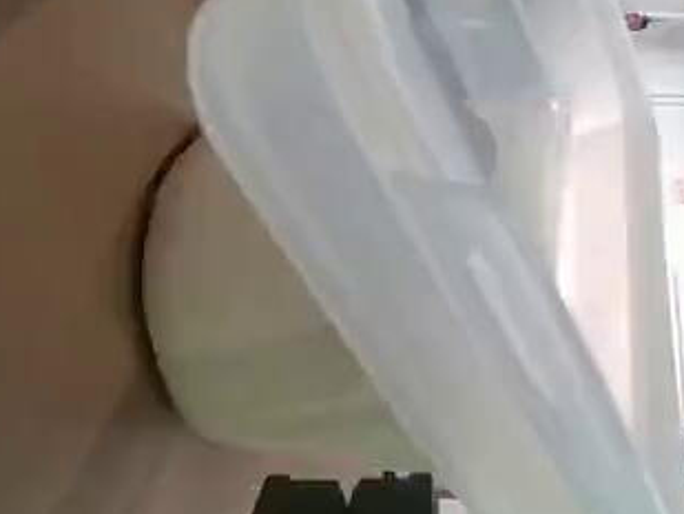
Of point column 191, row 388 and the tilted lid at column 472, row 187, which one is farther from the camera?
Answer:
point column 191, row 388
